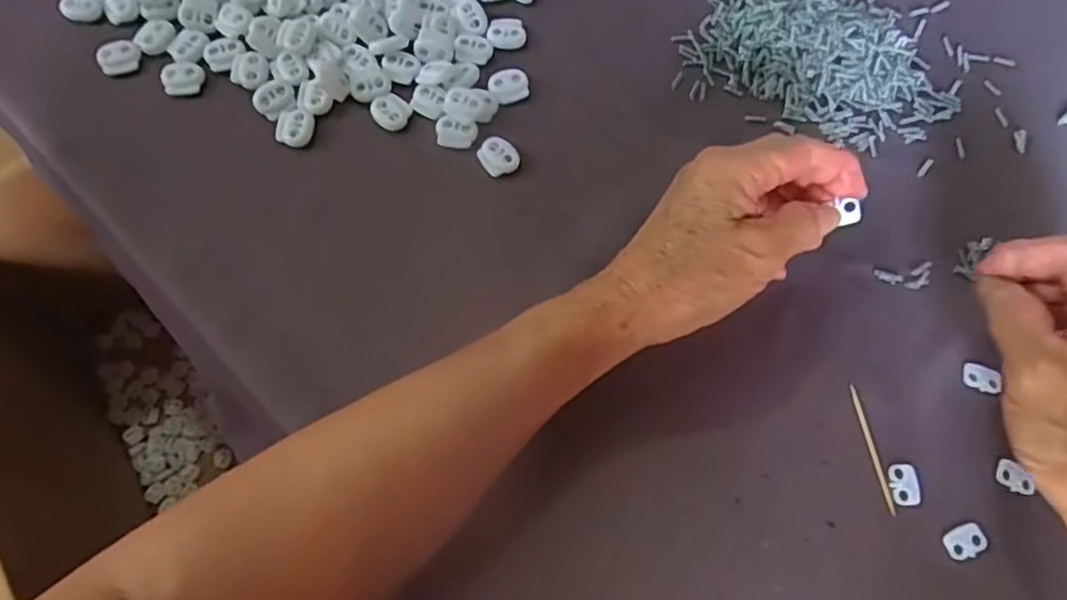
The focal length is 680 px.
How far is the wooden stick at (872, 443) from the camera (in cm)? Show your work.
Edges: (850, 384), (894, 516)
Real span ≈ 6.7 cm
Apparent span = √((894 − 850)² + (516 − 384)²) = 139 px
Distance = focal length × real span / apparent span = 680 × 6.7 / 139 = 32.8 cm
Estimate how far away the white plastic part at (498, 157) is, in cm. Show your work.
Edges: (484, 140), (511, 174)
Real span ≈ 2.3 cm
Apparent span = √((511 − 484)² + (174 − 140)²) = 43 px
Distance = focal length × real span / apparent span = 680 × 2.3 / 43 = 36.4 cm
